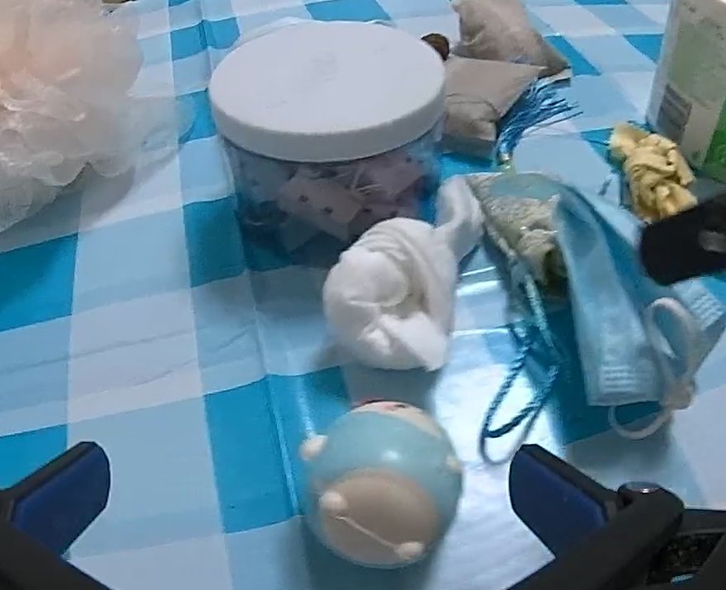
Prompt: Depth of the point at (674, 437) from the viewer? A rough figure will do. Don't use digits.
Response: twenty-one centimetres

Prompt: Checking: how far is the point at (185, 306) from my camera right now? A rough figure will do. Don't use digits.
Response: twenty-five centimetres

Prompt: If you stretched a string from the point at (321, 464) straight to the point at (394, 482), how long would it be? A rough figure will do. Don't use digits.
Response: two centimetres

